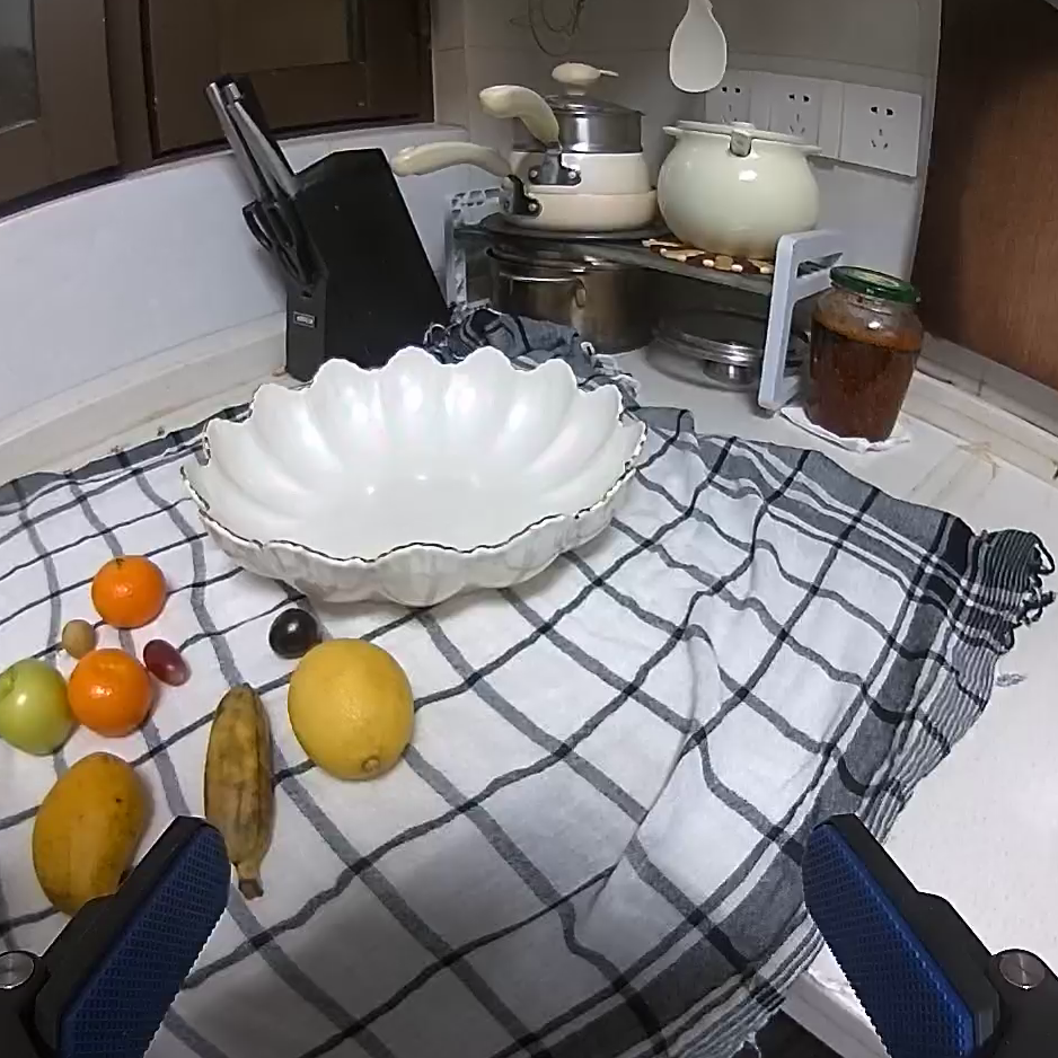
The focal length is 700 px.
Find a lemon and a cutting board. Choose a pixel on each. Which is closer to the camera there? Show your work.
Lemon: at (350, 704), depth ≈ 27.8 cm
Cutting board: at (1002, 235), depth ≈ 44.2 cm
Compare the depths: 27.8 < 44.2
Answer: lemon
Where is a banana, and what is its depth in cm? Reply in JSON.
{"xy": [237, 765], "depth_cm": 27.8}
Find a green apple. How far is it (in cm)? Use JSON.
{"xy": [31, 714], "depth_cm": 28.7}
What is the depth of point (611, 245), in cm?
62.0
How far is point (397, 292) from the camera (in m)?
0.639
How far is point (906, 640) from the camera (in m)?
0.367
